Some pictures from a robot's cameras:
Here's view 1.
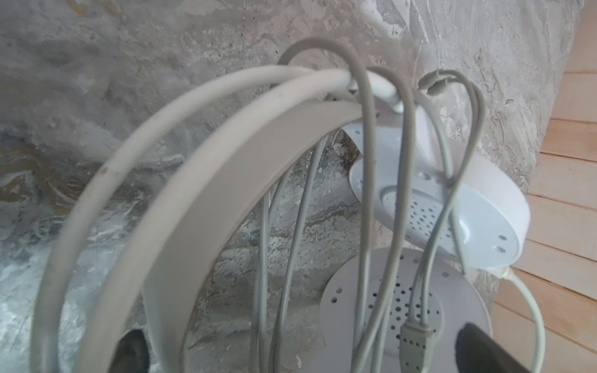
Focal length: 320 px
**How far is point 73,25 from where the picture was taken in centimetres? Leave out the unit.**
10.7

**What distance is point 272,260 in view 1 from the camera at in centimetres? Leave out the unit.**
19.2

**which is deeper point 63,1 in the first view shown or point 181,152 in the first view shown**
point 181,152 in the first view shown

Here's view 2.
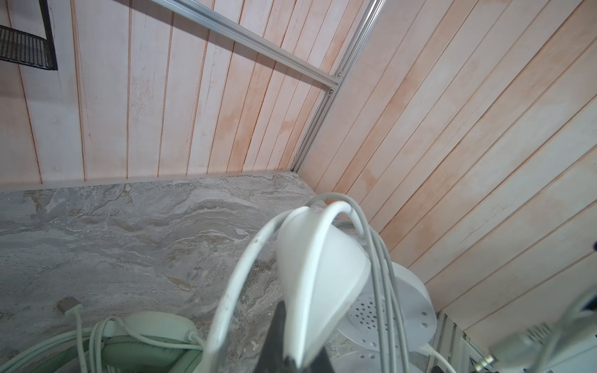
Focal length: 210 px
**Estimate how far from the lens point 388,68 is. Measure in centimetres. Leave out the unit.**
70.3

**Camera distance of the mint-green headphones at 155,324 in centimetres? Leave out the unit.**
24.9

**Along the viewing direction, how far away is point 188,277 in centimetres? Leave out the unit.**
40.3

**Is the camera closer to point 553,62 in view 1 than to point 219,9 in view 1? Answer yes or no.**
No

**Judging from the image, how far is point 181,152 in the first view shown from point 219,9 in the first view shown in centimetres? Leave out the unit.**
6.2

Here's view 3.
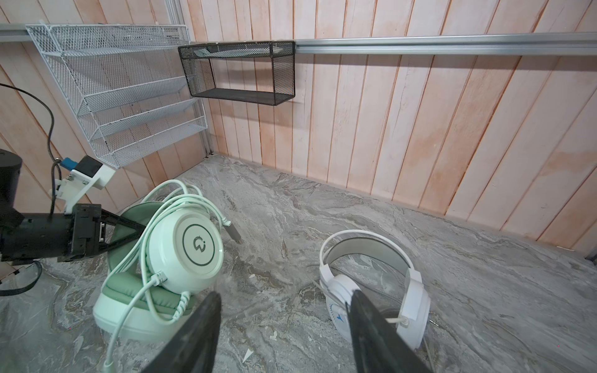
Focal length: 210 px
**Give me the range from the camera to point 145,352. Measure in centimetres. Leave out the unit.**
34.7

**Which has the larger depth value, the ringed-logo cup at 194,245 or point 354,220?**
point 354,220

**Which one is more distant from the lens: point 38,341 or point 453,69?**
point 453,69

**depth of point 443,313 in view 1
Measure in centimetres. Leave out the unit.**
17.1

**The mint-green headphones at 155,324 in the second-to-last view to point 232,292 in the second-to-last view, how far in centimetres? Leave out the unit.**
24.1

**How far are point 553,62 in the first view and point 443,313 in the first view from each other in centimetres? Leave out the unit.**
43.7

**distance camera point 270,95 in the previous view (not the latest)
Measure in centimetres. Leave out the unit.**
67.8

